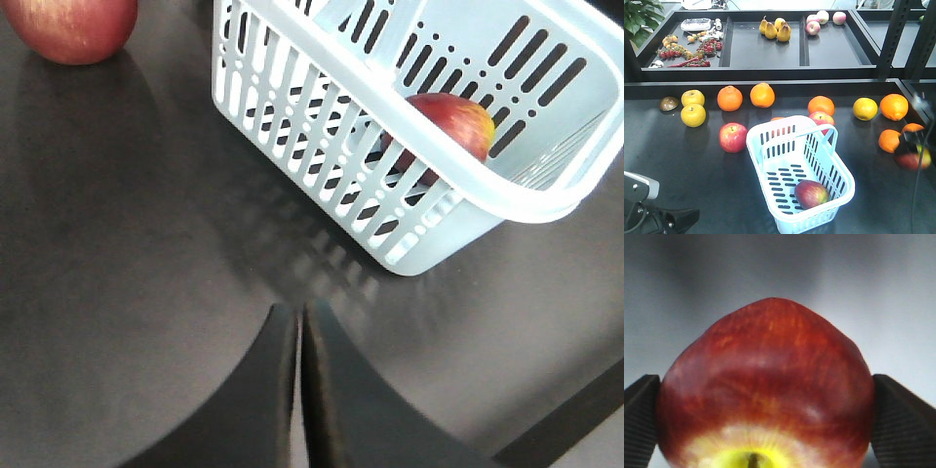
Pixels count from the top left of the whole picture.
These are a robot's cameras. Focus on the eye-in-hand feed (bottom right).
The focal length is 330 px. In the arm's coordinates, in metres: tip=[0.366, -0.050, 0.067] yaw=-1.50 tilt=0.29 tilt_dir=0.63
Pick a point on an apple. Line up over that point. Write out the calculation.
Apple: at (765, 360)
Going straight down, the gripper lands at: (769, 401)
Gap right in the picture: about 0.001 m
Gap up in the picture: about 0.021 m
Picture right, in the arm's axes = (cos(yaw), sin(yaw)) = (cos(-1.50), sin(-1.50)) = (0.071, -0.997)
Picture up, in the arm's axes = (-sin(yaw), cos(yaw)) = (0.997, 0.071)
Move = gap right * picture right + gap up * picture up = 0.001 * (0.071, -0.997) + 0.021 * (0.997, 0.071) = (0.021, 0.000) m
New position = tip + move = (0.366, -0.050) + (0.021, 0.000) = (0.387, -0.050) m
Length of the move = sqrt(0.021^2 + 0.000^2) = 0.021 m
Lined up to begin with (within 0.02 m)? 0.021 >= 0.02, so no
